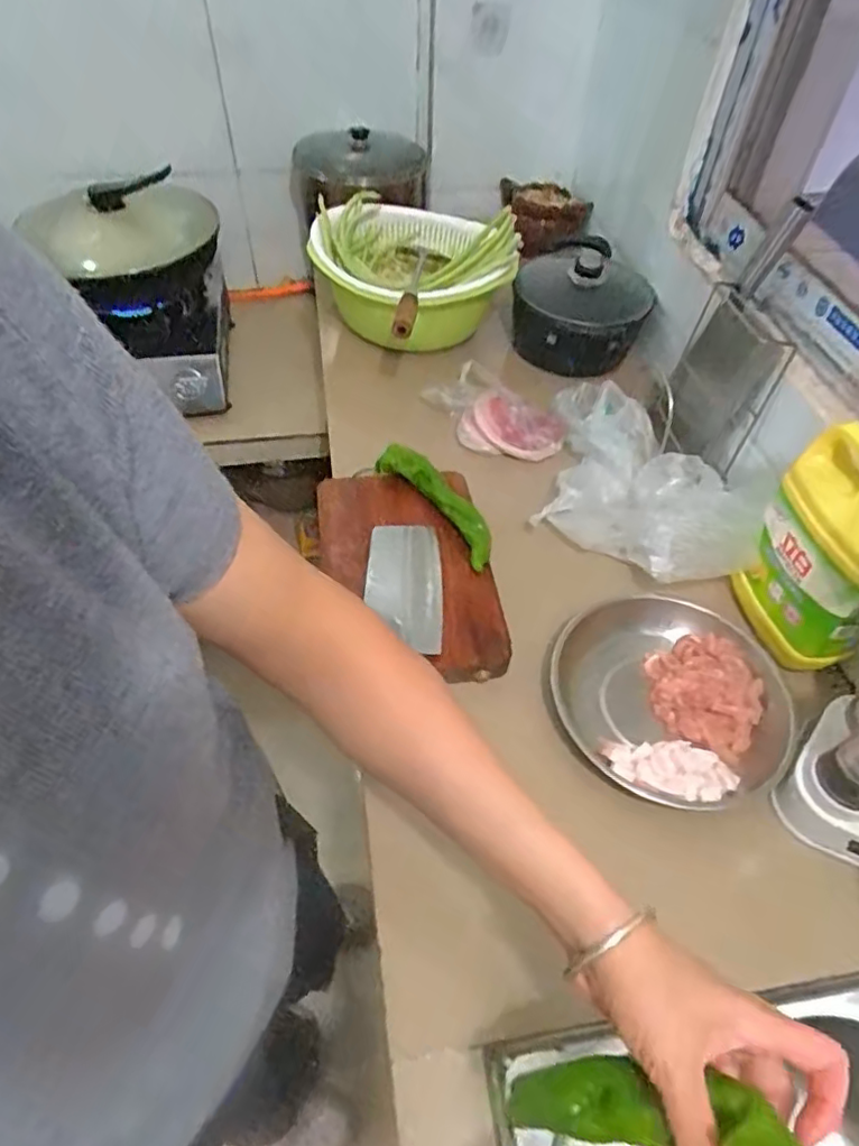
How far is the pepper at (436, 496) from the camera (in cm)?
76.4
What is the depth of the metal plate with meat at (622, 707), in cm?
65.5
